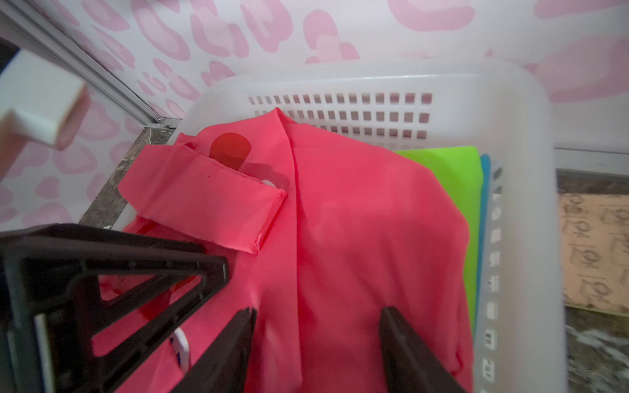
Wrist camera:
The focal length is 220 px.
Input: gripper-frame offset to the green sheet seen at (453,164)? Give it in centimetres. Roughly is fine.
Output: Right: 7 cm, up: 5 cm and forward: 5 cm
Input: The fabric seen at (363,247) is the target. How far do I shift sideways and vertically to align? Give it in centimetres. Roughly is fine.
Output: Right: 2 cm and up: 2 cm
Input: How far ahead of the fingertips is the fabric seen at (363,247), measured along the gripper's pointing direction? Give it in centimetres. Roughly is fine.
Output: About 2 cm
